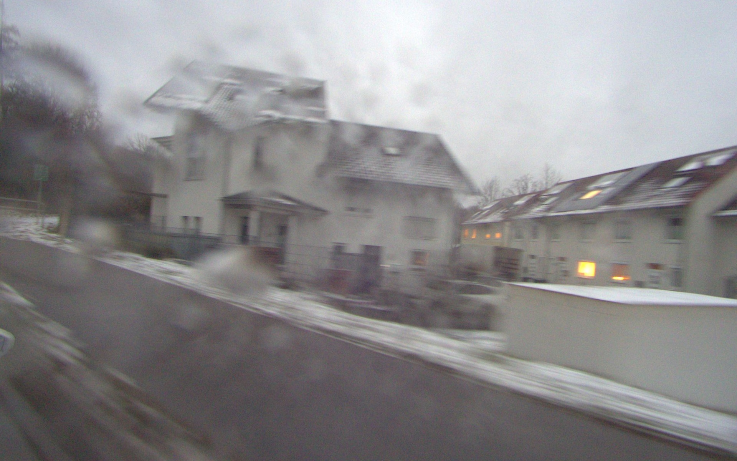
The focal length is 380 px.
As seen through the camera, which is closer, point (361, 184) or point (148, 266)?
point (148, 266)

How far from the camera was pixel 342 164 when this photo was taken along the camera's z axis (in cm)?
1907

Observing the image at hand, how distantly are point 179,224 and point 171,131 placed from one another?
14.9 ft

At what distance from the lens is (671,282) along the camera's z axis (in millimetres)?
21825

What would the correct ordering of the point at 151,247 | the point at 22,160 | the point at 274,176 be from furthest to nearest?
the point at 22,160, the point at 274,176, the point at 151,247

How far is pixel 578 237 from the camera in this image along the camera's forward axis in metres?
29.2

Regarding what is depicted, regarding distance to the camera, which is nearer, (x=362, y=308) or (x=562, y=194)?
(x=362, y=308)

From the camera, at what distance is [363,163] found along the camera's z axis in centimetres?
1961

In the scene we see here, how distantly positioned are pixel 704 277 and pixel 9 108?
147 feet

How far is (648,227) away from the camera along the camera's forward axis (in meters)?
23.4

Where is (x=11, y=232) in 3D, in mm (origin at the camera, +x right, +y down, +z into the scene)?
(-13654, -298, 14425)

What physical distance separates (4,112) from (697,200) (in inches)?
1728

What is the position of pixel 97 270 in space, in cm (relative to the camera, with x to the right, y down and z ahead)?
(-606, 64, 843)

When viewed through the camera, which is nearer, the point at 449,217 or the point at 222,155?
the point at 222,155

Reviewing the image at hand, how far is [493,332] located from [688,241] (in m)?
14.8

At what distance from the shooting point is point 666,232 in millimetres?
22359

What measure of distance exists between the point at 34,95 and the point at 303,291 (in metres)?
31.4

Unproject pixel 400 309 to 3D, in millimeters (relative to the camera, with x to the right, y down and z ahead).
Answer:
(568, 1221, 6979)

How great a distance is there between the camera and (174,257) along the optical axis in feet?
38.9

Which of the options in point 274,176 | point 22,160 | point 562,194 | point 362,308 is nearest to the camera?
point 362,308

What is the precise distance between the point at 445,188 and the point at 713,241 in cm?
1559

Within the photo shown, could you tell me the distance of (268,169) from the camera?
18.2m

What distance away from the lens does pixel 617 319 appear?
6859mm
